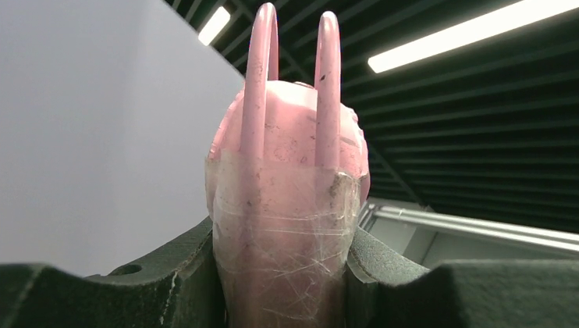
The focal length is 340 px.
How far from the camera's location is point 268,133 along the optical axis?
0.088 meters

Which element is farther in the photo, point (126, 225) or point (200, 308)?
point (126, 225)

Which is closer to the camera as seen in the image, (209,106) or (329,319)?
(329,319)

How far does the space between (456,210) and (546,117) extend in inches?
56.82

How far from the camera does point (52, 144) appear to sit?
0.685m

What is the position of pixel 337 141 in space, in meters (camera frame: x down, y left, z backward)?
(-0.006, -0.013, -0.088)

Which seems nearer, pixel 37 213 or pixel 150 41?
pixel 37 213

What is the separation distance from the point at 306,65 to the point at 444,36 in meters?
1.097

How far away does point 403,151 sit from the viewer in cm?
278.0

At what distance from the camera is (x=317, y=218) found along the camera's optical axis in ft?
0.268

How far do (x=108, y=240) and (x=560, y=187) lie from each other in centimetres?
250.6

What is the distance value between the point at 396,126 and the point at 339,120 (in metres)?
2.634

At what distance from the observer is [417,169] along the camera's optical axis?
2884 mm

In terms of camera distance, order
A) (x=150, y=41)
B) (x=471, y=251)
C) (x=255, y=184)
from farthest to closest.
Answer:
1. (x=471, y=251)
2. (x=150, y=41)
3. (x=255, y=184)

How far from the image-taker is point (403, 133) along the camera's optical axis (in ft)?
8.428

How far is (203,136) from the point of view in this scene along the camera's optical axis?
0.805m

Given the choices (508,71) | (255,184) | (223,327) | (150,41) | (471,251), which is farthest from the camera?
(471,251)

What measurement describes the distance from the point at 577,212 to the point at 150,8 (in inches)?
107.78

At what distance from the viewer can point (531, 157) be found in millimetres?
2021

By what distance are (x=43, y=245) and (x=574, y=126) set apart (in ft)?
7.440

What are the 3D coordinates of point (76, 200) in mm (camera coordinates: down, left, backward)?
(75, 442, -705)

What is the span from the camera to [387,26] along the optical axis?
1952 millimetres

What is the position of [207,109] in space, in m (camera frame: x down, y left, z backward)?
(-0.129, 0.196, -0.808)
